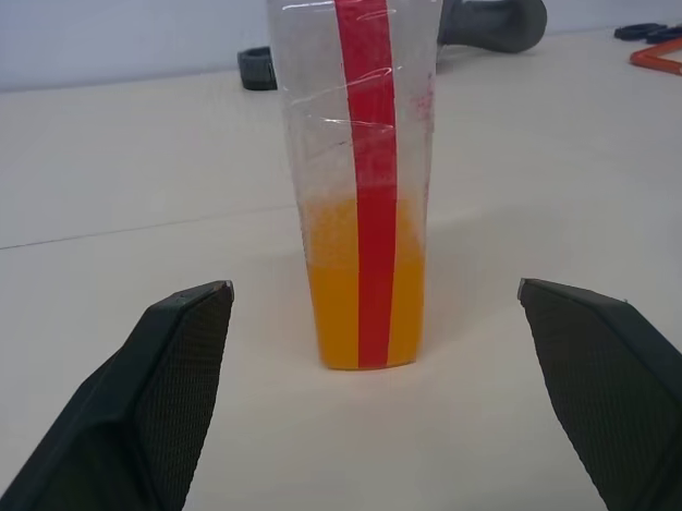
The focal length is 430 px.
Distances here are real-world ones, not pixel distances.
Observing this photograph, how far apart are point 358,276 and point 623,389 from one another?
0.298 ft

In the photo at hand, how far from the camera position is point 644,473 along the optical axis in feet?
0.204

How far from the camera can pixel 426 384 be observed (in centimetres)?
15.9

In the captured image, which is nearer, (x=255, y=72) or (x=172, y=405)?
(x=172, y=405)

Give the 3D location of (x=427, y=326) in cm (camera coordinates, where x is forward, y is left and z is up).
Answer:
(18.2, -3.7, -3.0)

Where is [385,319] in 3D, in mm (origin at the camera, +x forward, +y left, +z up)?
(156, -16, -24)

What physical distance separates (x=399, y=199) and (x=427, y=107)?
29mm

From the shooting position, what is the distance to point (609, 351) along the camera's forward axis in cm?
6.9

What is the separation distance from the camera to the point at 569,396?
8.0cm

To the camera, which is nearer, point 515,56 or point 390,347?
point 390,347

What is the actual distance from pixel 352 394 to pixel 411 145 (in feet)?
0.300

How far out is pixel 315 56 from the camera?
0.118 m

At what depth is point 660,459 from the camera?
0.060m

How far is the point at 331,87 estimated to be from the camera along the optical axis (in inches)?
4.76

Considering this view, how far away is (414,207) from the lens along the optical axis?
13.8cm

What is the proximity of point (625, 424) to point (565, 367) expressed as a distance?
0.055ft

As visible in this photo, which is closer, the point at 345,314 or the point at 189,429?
the point at 189,429

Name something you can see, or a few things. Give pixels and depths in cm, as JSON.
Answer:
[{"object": "translucent orange-yellow drink", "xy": [363, 286], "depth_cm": 14.9}]
